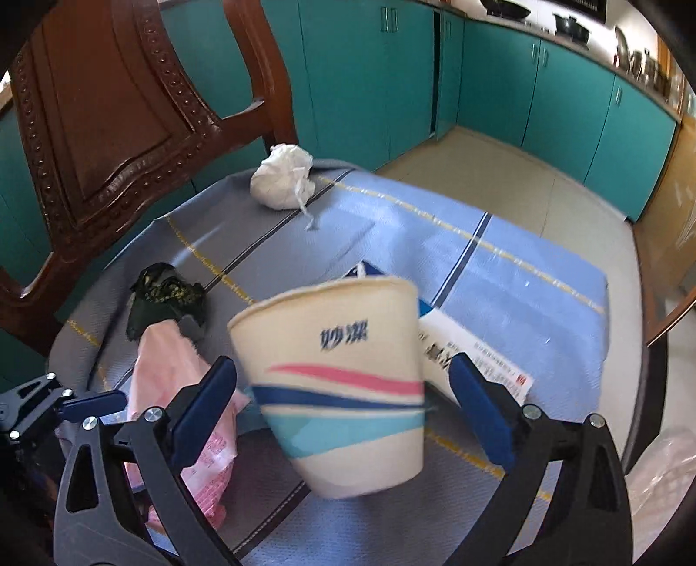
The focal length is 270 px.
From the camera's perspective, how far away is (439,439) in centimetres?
12.4

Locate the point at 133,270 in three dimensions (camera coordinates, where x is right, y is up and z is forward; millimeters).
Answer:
(-219, 12, 214)

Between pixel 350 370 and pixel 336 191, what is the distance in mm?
221

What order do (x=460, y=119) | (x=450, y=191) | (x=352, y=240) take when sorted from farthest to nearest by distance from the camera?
(x=460, y=119)
(x=450, y=191)
(x=352, y=240)

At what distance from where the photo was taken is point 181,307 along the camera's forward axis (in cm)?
15.8

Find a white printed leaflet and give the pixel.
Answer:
[474, 357]

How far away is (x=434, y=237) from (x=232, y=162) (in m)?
0.504

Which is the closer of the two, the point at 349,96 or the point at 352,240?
the point at 352,240

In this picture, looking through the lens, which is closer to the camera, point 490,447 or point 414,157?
point 490,447

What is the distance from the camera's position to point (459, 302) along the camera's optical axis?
178mm

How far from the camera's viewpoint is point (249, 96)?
1.496ft

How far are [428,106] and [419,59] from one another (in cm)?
26.8

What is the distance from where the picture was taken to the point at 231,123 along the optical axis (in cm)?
23.1

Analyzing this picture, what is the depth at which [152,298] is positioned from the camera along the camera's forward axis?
0.147 m

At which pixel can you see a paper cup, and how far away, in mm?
(344, 383), 96 mm

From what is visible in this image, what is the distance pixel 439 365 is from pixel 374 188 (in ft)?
0.659

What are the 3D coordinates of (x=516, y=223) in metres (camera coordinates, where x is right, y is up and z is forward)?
(0.663, 0.227, 0.860)

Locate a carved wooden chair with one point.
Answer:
[109, 131]

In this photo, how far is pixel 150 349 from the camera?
11.4 centimetres

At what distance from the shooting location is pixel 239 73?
402mm
